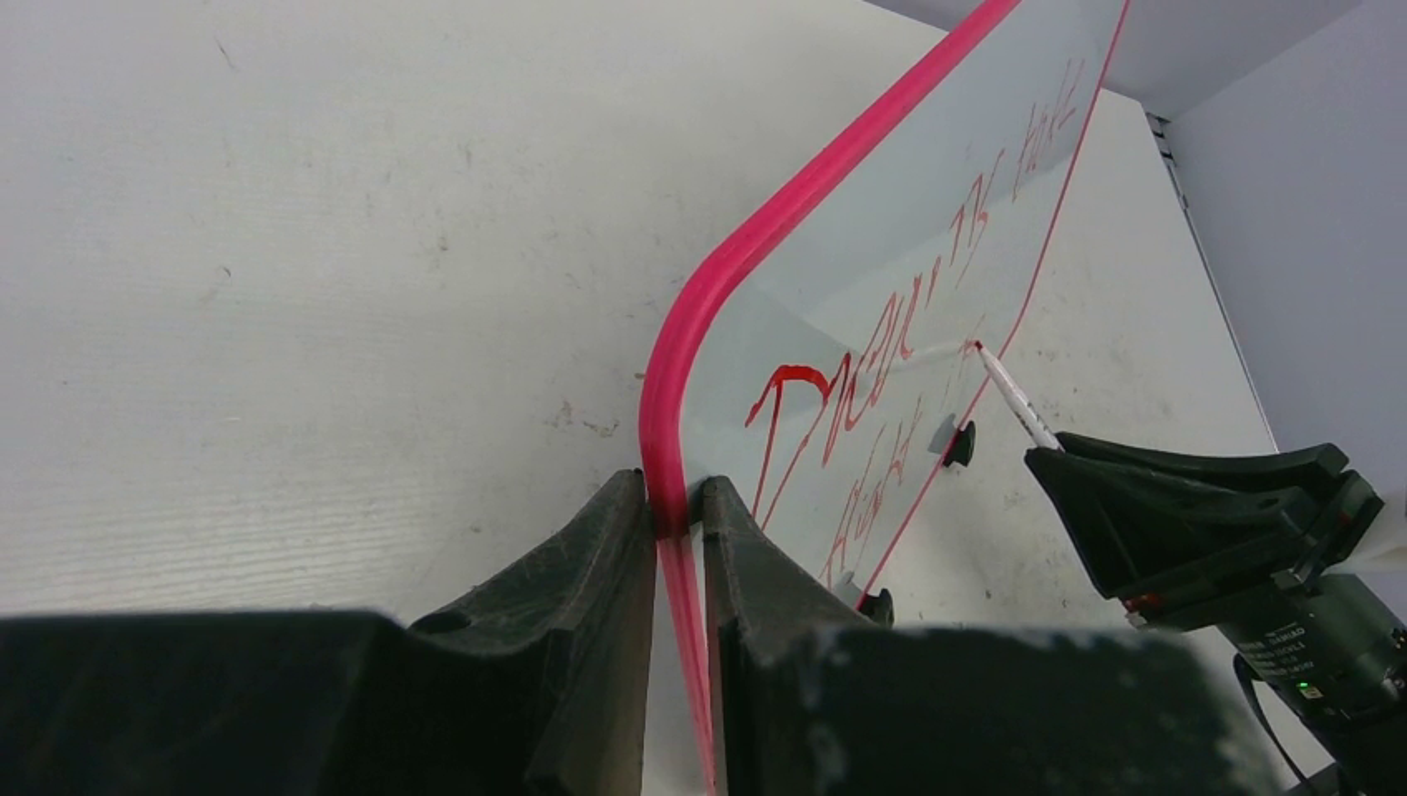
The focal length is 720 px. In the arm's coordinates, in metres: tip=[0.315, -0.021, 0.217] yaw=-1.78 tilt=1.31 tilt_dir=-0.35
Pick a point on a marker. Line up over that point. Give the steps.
Marker: at (1042, 430)
Going straight down, the gripper lands at: (462, 597)
Gap right in the image ~ 0.269 m
Gap up in the image ~ 0.096 m
Image right, in the arm's axes = (cos(yaw), sin(yaw)) = (cos(-1.78), sin(-1.78)) = (-0.208, -0.978)
Image up, in the arm's axes = (-sin(yaw), cos(yaw)) = (0.978, -0.208)
Move = gap right * image right + gap up * image up = 0.269 * (-0.208, -0.978) + 0.096 * (0.978, -0.208) = (0.038, -0.283) m
Goal = tip + move = (0.315, -0.021) + (0.038, -0.283) = (0.353, -0.304) m
Distance to move = sqrt(0.038**2 + (-0.283)**2) = 0.286 m
Lined up to begin with (within 0.02 m)? 0.286 >= 0.02, so no
